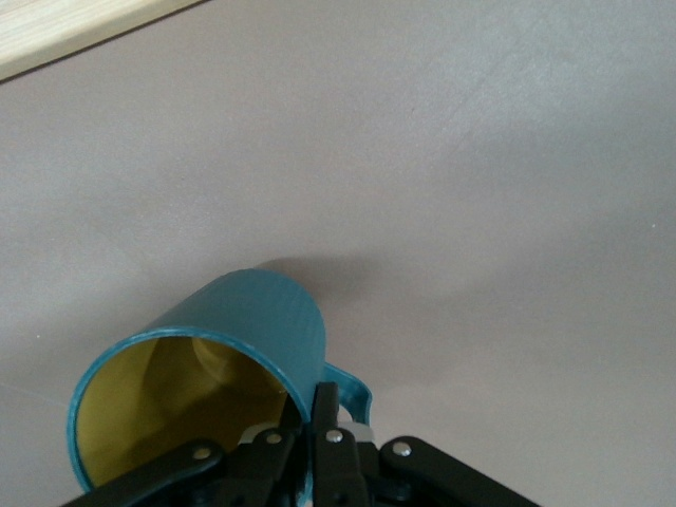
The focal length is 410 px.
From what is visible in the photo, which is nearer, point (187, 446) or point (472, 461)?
point (187, 446)

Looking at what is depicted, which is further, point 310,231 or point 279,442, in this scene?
point 310,231

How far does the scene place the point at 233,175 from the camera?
22.6 cm

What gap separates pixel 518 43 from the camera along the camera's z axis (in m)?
0.221

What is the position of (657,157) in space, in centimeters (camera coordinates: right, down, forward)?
(17.8, -5.5, 22.7)

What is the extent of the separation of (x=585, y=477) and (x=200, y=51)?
0.343m

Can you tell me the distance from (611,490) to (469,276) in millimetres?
170

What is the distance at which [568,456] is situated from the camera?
25.7 cm

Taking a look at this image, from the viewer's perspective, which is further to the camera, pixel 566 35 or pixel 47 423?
pixel 47 423

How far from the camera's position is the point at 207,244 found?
0.234 m

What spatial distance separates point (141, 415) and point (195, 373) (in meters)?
0.042

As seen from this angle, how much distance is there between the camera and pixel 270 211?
230 millimetres

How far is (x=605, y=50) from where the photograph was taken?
21.9cm

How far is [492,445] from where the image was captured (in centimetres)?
25.7

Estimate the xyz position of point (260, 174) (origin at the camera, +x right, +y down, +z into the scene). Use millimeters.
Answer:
(-44, -45, 226)

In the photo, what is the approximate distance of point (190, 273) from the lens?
0.237m

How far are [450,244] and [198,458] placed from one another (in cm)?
17.7

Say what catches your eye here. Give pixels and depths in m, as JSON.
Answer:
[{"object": "handle", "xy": [355, 392], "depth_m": 0.201}, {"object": "cup", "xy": [248, 338], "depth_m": 0.130}]
